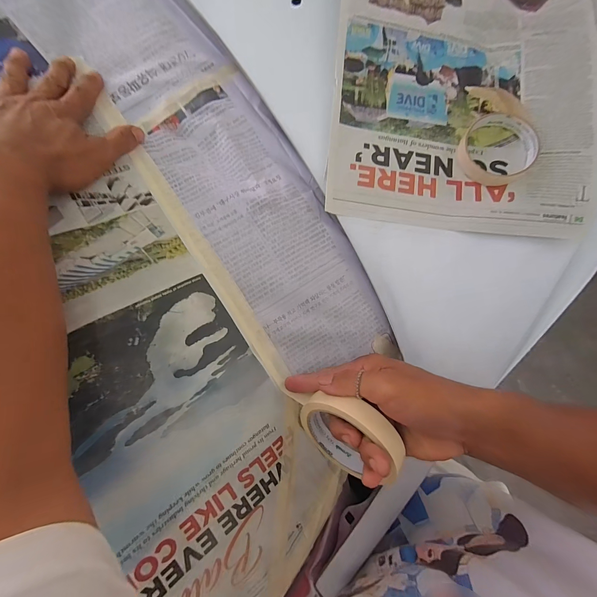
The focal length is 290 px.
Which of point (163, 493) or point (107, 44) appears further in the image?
point (107, 44)

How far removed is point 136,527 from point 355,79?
1.584ft

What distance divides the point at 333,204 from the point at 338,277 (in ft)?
0.27

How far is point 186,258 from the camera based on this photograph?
0.29 m

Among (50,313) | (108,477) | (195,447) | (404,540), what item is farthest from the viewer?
(404,540)

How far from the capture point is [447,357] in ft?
1.07

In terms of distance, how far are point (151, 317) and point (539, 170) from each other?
1.465 ft

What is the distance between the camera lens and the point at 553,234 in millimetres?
342

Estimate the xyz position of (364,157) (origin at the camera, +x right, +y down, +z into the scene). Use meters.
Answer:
(0.076, -0.161, 0.330)

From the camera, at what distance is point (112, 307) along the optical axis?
24.7 cm

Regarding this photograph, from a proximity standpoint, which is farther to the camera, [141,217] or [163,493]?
[141,217]

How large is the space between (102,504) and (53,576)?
0.344ft

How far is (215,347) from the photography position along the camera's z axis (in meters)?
0.28

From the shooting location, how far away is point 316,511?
28.6 centimetres

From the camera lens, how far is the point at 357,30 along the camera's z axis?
1.110 ft

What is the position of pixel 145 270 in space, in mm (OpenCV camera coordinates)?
(-144, -26, 270)

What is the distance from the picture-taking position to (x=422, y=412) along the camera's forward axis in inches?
8.42

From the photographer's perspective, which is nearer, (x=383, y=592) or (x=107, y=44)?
(x=383, y=592)

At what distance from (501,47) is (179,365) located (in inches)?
21.01

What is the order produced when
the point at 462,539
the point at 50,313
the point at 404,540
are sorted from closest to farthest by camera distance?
the point at 50,313
the point at 462,539
the point at 404,540

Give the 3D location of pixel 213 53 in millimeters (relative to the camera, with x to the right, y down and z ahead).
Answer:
(-102, -292, 342)

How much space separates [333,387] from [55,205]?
29.3 centimetres

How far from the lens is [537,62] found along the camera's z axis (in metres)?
0.35
